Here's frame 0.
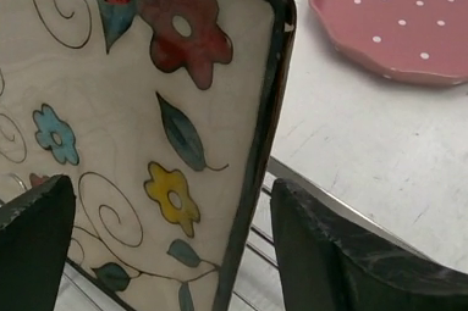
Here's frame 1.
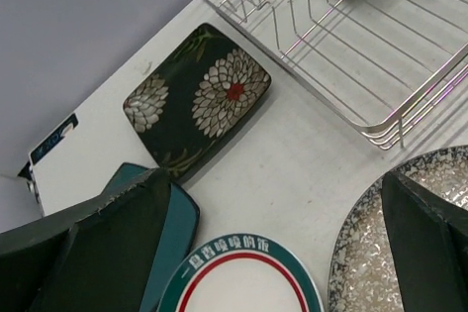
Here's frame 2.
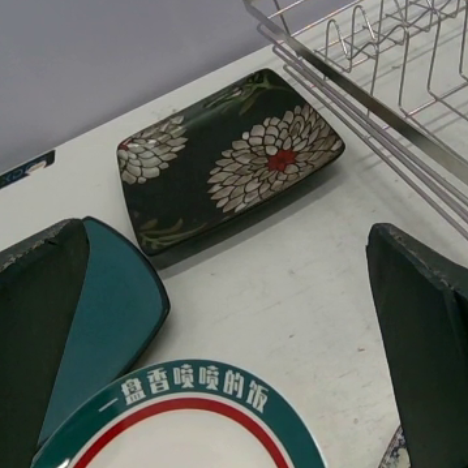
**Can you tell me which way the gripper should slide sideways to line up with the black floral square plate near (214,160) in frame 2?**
Left.

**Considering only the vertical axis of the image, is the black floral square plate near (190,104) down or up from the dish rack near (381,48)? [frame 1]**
Down.

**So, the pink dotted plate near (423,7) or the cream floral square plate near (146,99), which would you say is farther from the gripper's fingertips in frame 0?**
The pink dotted plate.

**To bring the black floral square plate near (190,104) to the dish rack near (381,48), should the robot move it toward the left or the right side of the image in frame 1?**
Right.

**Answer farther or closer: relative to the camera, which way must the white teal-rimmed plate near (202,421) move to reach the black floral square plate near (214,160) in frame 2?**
Farther.

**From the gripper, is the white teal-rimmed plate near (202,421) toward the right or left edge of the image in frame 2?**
Left.

